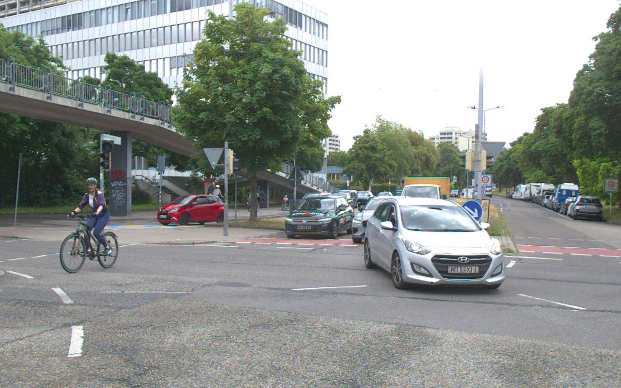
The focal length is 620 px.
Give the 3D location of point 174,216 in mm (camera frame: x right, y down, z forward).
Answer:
(-6395, 999, 29004)

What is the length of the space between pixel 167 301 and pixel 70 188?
36.9m

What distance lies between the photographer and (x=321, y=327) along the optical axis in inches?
281

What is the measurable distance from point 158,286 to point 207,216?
2017 cm

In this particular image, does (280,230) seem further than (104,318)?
Yes

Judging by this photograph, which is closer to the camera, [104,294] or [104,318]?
[104,318]

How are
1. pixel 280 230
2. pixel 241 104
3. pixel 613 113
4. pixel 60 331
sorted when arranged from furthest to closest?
pixel 613 113
pixel 280 230
pixel 241 104
pixel 60 331

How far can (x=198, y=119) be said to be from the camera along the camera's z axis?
25172 mm

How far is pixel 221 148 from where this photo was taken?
2604 centimetres

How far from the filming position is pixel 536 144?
69.6 metres

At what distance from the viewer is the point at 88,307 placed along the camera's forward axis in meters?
8.15

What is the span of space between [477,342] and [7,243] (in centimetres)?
1630

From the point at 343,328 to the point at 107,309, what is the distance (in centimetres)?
322

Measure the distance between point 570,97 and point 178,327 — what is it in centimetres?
3837

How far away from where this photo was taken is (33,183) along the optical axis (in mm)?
40334

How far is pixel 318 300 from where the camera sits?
9.16m

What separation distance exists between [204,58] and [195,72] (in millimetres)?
695

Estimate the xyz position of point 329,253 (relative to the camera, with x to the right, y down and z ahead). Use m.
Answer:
(0.51, 1.48, 16.26)

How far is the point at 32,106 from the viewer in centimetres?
2741

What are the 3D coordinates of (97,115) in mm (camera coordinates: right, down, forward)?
(-10664, -3754, 30885)

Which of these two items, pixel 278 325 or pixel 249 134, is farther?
pixel 249 134

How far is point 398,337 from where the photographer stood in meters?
6.70

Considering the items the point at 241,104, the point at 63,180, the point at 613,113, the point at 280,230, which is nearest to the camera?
the point at 241,104
